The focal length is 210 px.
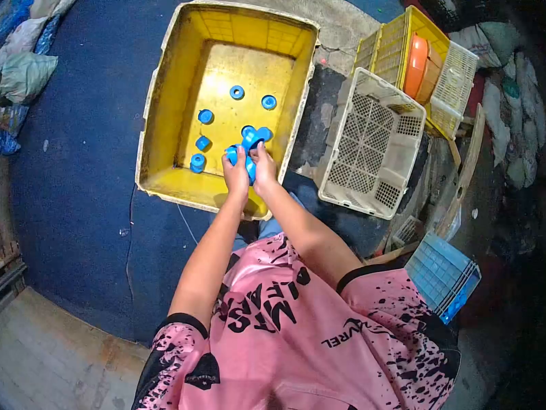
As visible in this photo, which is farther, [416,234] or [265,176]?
[416,234]

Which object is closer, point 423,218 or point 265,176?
point 265,176

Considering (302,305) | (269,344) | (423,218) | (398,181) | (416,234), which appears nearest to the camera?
(269,344)

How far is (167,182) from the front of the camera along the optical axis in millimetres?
624

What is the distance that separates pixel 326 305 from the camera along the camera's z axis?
25.5 cm

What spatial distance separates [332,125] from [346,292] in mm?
651

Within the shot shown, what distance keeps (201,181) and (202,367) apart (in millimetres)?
654

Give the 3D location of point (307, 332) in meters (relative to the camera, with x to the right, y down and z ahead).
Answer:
(0.045, 0.152, 0.217)

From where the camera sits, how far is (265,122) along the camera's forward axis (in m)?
0.78

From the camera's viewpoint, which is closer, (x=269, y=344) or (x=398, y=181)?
(x=269, y=344)

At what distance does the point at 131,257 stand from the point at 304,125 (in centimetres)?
161.3

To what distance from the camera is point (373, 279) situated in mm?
296

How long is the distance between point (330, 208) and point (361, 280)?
1136 millimetres

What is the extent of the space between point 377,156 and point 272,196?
0.61 meters

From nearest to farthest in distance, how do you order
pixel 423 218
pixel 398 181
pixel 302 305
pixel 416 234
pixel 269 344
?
pixel 269 344
pixel 302 305
pixel 398 181
pixel 416 234
pixel 423 218

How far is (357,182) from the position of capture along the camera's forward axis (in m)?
0.85

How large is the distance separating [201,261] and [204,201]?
27.2 cm

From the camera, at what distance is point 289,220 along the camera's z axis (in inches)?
17.93

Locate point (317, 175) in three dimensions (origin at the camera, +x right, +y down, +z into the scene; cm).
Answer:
(18.0, -11.7, 81.6)

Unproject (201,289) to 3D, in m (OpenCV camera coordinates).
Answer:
(-0.124, 0.152, 0.337)

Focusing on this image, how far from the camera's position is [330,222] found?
1.50 metres

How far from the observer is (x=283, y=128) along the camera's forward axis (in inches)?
30.96

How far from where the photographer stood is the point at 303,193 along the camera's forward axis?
54.49 inches
